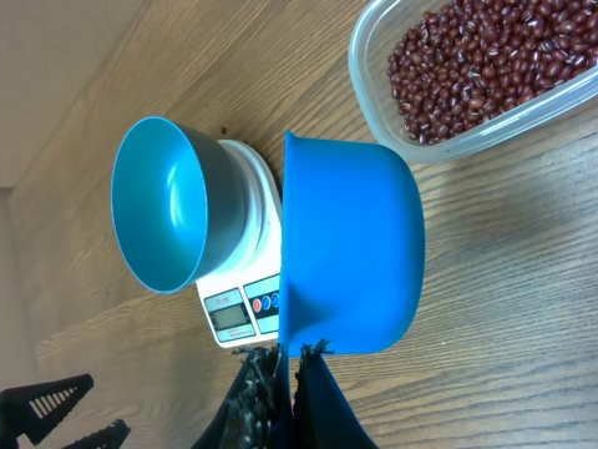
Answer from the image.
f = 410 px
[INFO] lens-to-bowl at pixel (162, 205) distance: 45.7 centimetres.
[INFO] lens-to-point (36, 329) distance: 91.8 centimetres.
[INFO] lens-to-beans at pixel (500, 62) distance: 23.1 centimetres.
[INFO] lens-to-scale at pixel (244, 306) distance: 43.6 centimetres.
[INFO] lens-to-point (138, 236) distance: 44.1 centimetres.
